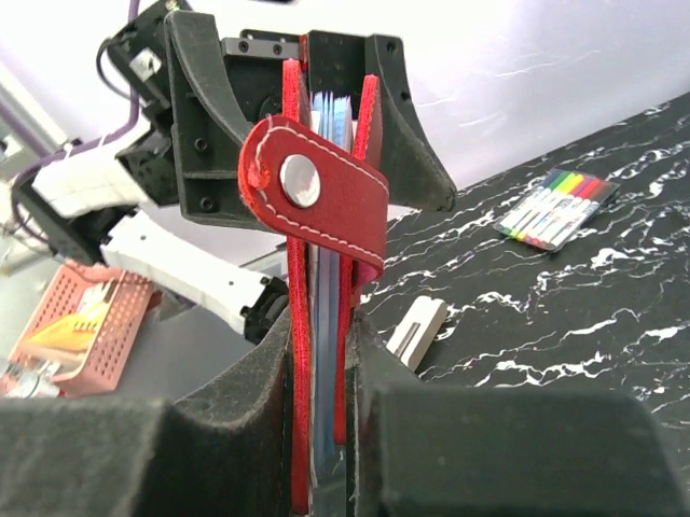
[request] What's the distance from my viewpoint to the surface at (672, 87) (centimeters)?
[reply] In this image, the depth of the surface at (672, 87) is roughly 75.6cm.
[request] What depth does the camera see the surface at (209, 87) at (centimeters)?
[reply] Relative to the camera, the surface at (209, 87) sits at a depth of 21.6cm.
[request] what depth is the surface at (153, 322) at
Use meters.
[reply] The surface at (153, 322) appears at a camera distance of 0.885m.
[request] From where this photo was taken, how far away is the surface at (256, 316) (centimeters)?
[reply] From the viewpoint of this photo, the surface at (256, 316) is 52.8cm away.
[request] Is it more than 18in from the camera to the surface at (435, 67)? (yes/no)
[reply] yes
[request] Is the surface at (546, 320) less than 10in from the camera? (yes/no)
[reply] no
